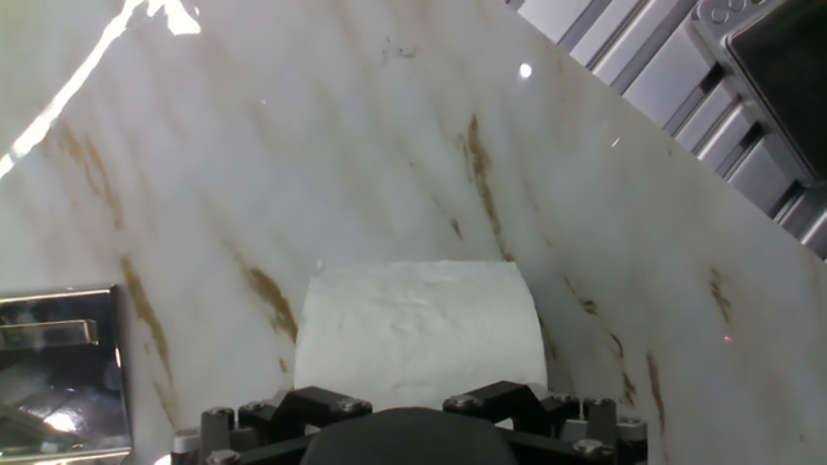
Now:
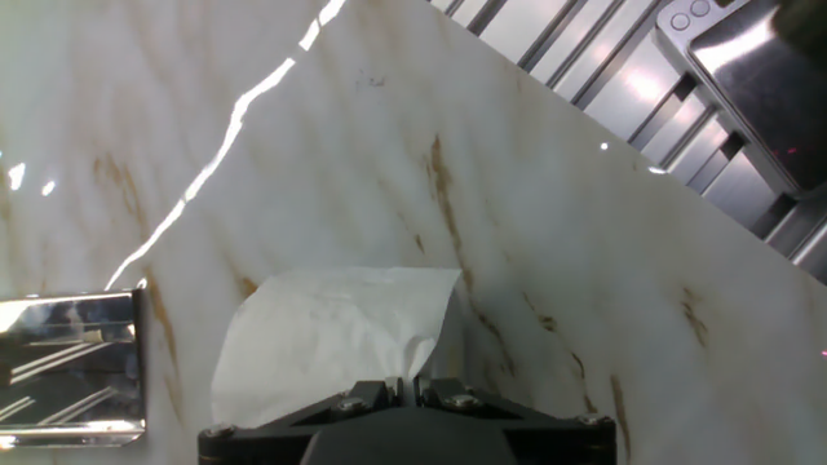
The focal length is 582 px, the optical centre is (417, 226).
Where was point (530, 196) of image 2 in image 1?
[570, 181]
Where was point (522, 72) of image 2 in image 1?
[563, 53]
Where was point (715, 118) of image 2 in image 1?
[740, 108]
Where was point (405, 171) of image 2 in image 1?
[439, 151]
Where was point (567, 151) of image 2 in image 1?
[607, 136]
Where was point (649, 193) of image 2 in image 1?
[682, 179]
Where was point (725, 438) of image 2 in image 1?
[745, 404]
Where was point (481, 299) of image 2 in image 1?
hidden
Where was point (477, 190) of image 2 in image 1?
[516, 174]
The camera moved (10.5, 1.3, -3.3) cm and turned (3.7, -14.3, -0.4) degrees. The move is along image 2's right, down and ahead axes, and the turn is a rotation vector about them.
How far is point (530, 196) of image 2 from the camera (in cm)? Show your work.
In image 1: (570, 181)
Lens distortion: small
Corrected for the turn = (570, 181) rotated by (-3.7, 14.3, 0.4) degrees = (739, 218)
Disparity in x = 739 - 530 = 209 px
Pixels from centre = 739 - 417 = 322 px
Depth = (focal length * move right - pixels from centre * move ahead) / disparity = (582 * 10.5 - 322 * (-3.3)) / 209 = (6111 - (-1062.6)) / 209 = 7173.6 / 209 = 34.3 cm
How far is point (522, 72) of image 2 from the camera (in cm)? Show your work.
In image 1: (563, 53)
Lens distortion: small
Corrected for the turn = (563, 53) rotated by (-3.7, 14.3, 0.4) degrees = (728, 80)
Disparity in x = 728 - 522 = 206 px
Pixels from centre = 728 - 417 = 311 px
Depth = (focal length * move right - pixels from centre * move ahead) / disparity = (582 * 10.5 - 311 * (-3.3)) / 206 = (6111 - (-1026.3)) / 206 = 7137.3 / 206 = 34.6 cm
